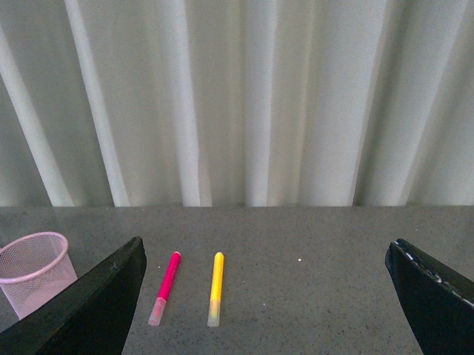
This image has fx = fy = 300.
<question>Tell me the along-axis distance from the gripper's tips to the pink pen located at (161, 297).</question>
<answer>8.2 in</answer>
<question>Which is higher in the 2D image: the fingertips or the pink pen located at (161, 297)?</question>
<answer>The fingertips</answer>
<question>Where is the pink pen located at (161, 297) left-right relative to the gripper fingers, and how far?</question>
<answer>4.7 in to the left</answer>
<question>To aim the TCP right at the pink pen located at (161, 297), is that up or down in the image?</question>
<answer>Down</answer>
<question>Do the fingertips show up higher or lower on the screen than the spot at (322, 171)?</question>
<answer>Lower</answer>
